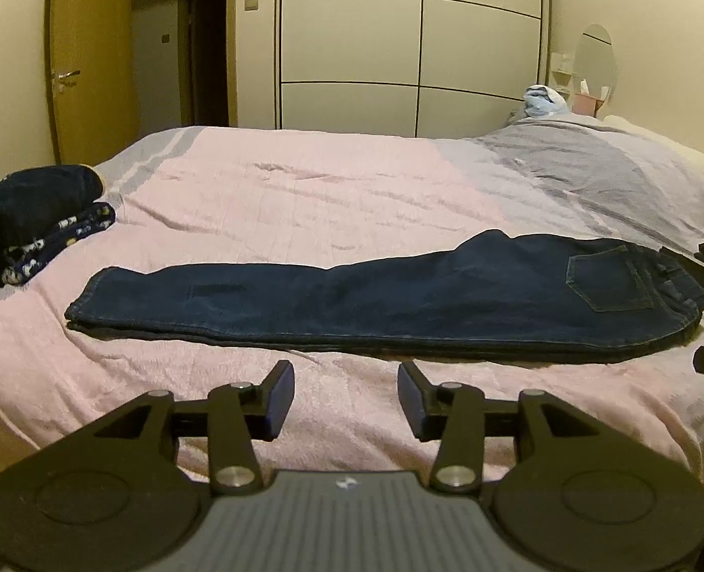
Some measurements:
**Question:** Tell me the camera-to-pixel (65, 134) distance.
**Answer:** 153.3 cm

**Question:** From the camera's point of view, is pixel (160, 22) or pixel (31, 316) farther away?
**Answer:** pixel (160, 22)

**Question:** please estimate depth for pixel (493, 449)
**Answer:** 27.0 cm

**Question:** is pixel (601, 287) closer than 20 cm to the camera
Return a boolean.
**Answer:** false

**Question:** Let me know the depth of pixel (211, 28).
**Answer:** 291.5 cm

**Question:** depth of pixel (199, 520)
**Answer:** 4.8 cm

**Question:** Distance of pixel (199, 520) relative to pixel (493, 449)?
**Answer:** 27.8 cm

